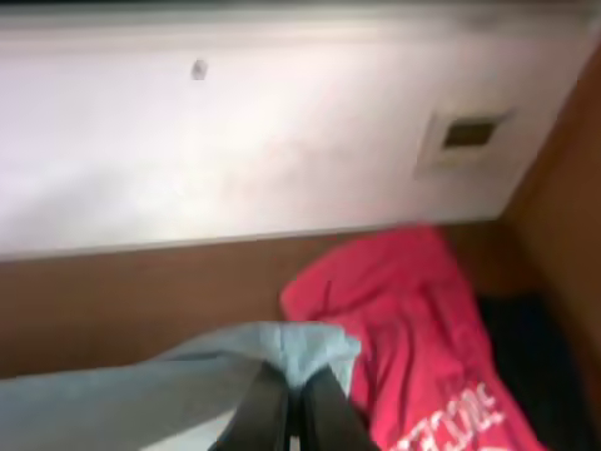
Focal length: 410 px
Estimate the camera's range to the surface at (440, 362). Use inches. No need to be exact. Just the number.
23
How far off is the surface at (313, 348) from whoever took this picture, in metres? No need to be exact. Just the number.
0.09
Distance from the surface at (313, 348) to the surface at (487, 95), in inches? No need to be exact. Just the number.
25
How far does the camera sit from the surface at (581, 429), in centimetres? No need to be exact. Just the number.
53
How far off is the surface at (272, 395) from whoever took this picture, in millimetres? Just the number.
70
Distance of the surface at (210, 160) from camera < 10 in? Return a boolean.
false
